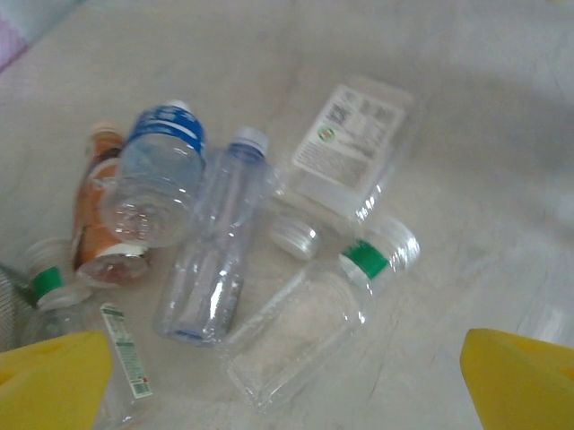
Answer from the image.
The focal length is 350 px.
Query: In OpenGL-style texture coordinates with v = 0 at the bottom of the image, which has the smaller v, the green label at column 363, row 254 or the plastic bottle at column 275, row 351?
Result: The plastic bottle
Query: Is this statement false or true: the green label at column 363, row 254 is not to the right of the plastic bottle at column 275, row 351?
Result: False
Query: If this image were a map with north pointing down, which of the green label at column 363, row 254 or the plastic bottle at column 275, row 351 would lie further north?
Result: The plastic bottle
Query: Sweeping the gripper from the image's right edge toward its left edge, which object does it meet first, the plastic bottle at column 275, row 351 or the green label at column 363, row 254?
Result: The green label
